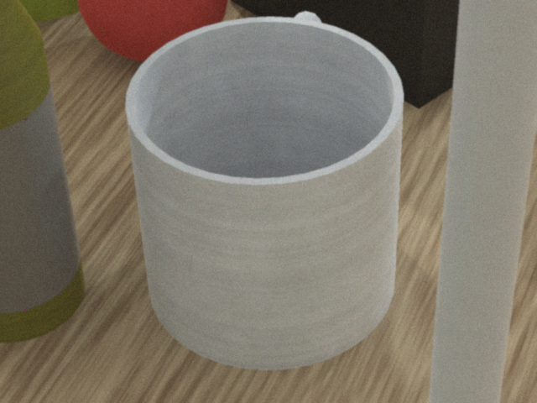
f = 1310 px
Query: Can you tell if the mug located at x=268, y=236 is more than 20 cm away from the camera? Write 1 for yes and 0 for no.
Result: 1
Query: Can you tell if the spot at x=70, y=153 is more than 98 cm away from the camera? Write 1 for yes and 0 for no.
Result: 0
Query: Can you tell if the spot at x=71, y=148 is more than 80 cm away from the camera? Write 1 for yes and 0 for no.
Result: 0
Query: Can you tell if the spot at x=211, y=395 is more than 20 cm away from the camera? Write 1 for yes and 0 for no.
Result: 1
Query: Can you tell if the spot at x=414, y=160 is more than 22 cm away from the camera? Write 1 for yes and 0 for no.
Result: 1
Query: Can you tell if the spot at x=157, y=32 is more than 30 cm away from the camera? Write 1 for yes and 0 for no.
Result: 1
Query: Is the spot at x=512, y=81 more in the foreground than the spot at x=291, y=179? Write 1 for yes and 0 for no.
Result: 1
